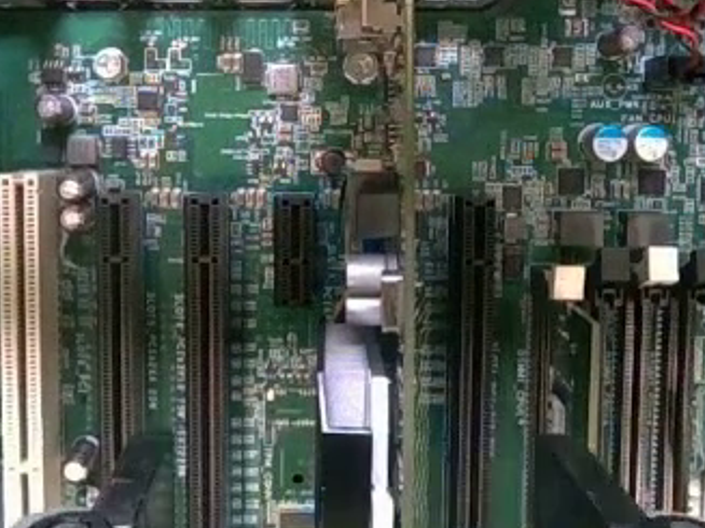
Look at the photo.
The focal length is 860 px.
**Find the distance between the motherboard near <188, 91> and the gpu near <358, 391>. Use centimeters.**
They're about 8.8 cm apart.

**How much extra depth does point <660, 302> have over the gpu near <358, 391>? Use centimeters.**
It's 5.6 cm farther away.

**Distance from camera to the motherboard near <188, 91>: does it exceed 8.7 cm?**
Yes.

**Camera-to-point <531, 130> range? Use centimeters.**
It's 19.7 cm away.

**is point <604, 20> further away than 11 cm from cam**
Yes.

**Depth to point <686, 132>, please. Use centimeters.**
Approximately 19.9 cm.

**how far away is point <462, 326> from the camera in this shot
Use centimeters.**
About 19.8 cm.

